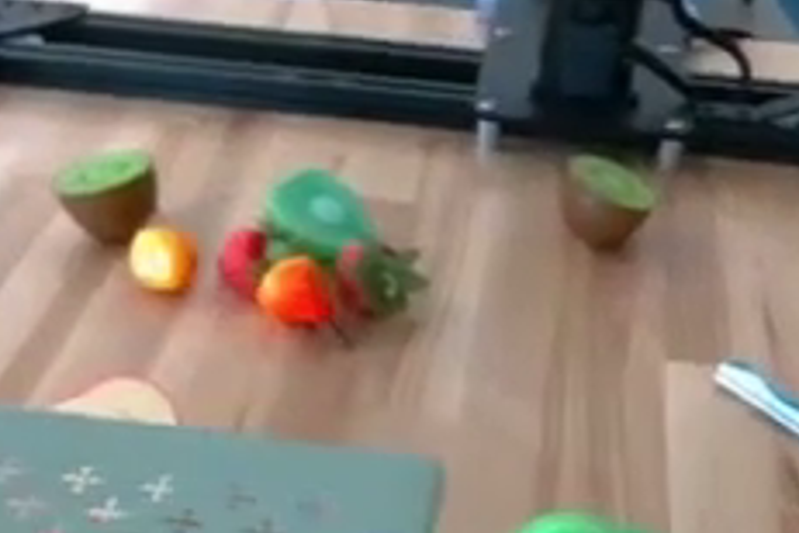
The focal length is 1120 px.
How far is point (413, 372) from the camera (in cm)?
49.6
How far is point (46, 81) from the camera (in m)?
0.677
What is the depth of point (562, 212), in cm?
58.3
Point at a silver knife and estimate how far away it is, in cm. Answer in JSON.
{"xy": [745, 382], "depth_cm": 49.2}
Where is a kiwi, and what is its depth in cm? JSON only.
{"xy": [108, 185], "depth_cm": 53.5}
